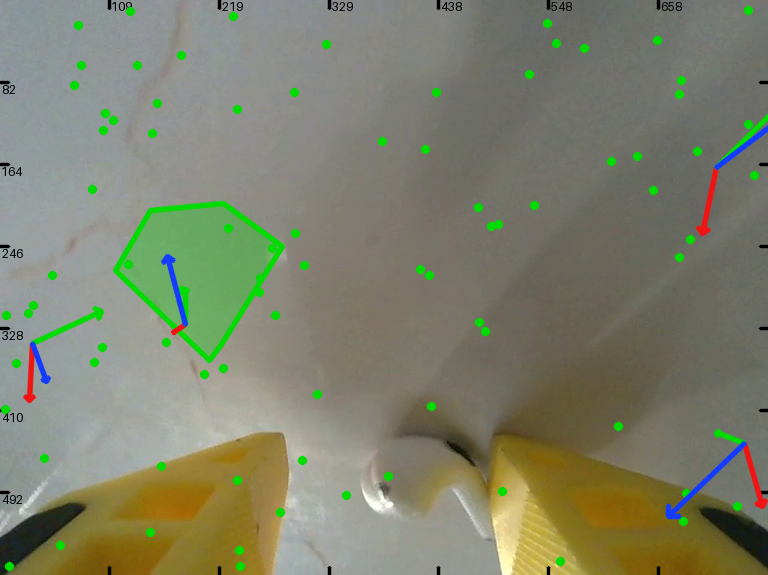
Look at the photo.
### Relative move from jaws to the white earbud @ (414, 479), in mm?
right 5 mm, then down 1 mm, then back 5 mm

